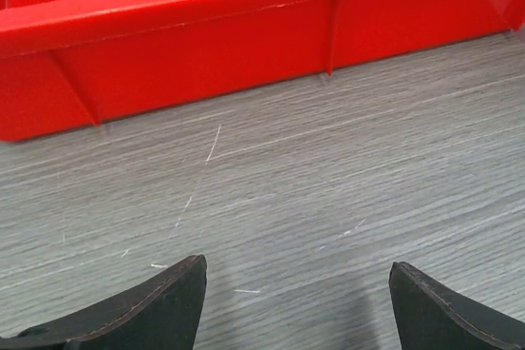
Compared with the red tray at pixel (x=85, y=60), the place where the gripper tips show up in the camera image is lower.
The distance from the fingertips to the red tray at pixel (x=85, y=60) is 14 cm.
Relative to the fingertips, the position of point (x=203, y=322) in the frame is lower.
